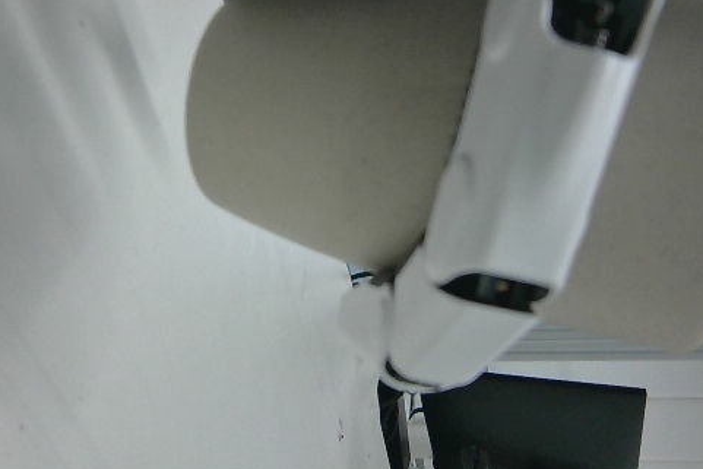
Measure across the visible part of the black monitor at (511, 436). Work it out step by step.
Physical size: about 32.0 cm
Opposite edges: (430, 436), (640, 436)
Size in the image = 640 - 430 = 210 px
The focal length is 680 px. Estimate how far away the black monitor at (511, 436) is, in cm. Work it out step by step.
Distance = focal length * physical size / size in the image = 680 * 32.0 / 210 = 103.6 cm
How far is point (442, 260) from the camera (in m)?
0.09
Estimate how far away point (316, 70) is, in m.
0.11
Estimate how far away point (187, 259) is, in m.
0.34
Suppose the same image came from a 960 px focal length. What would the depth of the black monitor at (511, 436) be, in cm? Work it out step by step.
Distance = focal length * physical size / size in the image = 960 * 32.0 / 210 = 146.3 cm
